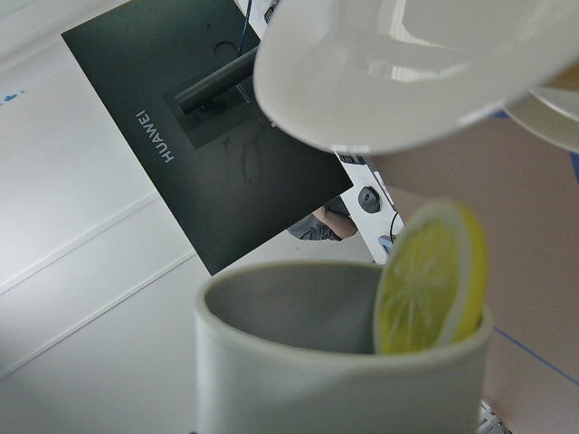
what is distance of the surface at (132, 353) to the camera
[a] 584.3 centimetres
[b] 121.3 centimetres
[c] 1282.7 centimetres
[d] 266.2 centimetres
d
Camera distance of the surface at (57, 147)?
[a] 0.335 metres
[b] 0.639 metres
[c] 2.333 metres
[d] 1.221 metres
c
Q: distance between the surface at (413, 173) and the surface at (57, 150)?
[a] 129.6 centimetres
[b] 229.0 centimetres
b
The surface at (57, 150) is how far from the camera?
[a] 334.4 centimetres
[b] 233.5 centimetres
b
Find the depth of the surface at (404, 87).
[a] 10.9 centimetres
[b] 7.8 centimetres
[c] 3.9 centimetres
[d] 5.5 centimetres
a
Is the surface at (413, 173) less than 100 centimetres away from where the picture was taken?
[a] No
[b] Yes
b
